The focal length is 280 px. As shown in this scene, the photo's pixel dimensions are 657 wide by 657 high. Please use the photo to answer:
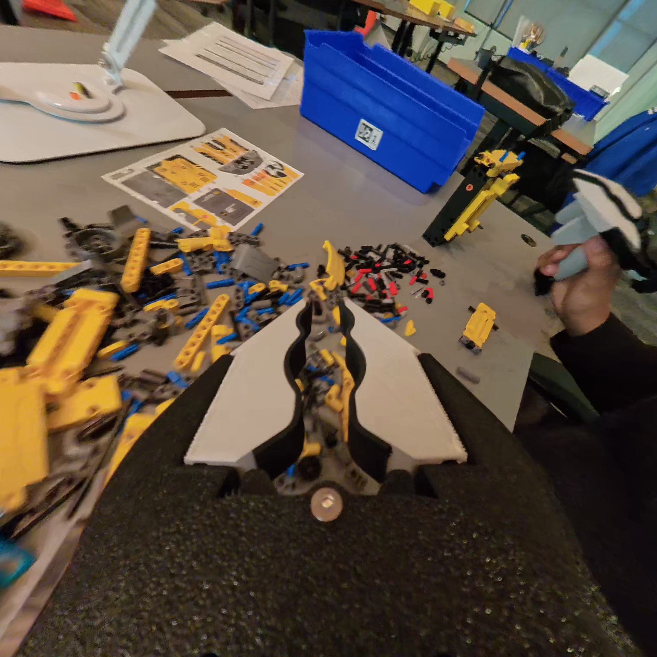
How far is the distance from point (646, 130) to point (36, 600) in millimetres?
2192

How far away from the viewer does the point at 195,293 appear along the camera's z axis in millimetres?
225

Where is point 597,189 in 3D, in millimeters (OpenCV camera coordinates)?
(280, -145, 287)

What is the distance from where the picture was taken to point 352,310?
4.76 inches

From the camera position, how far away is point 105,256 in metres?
0.207

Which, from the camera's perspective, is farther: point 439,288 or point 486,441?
point 439,288

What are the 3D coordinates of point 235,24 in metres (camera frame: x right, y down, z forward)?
(-0.592, -1.943, 1.762)

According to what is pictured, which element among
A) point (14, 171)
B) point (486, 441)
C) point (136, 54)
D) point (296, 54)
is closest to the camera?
point (486, 441)

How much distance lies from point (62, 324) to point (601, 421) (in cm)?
47.0

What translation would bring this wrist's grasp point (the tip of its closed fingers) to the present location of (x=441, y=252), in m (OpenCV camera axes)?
(0.161, -0.094, 0.241)

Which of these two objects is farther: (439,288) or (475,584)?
(439,288)

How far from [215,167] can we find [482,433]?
385 millimetres

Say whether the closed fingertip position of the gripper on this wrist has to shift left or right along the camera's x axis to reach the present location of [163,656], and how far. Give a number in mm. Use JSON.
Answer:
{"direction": "left", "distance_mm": 22}

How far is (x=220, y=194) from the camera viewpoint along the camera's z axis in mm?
308

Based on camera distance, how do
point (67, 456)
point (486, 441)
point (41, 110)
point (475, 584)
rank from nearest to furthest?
point (475, 584), point (486, 441), point (67, 456), point (41, 110)

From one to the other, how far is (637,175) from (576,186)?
1746mm

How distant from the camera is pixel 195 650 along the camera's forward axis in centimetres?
3.7

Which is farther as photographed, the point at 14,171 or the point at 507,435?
the point at 14,171

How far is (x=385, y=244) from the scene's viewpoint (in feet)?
1.178

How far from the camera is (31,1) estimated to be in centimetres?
167.4

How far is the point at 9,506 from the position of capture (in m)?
0.129

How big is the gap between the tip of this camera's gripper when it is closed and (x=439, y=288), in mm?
240

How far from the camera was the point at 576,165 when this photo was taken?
1.427 m

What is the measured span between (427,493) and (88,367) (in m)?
0.211

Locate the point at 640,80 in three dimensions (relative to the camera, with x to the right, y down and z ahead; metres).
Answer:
(4.700, -3.741, 4.154)

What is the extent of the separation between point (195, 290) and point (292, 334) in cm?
15.7

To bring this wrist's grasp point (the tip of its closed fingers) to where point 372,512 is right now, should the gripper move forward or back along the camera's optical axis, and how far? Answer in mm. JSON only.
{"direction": "back", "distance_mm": 102}
